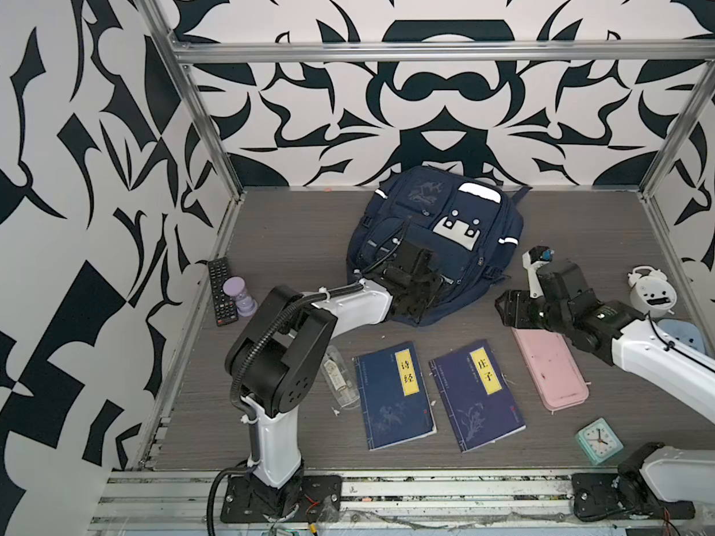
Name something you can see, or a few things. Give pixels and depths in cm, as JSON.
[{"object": "green square alarm clock", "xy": [598, 439], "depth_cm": 80.4}, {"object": "small purple bottle", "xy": [235, 288], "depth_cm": 92.2}, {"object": "black remote control", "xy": [219, 268], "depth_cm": 104.0}]
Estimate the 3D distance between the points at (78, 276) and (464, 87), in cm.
86.0
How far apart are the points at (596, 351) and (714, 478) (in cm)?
19.1
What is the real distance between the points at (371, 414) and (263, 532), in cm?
25.2
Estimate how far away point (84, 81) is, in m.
0.718
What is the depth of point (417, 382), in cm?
87.6
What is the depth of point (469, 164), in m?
1.235
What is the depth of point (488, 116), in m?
1.114
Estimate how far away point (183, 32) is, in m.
0.936
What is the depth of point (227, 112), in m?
1.090
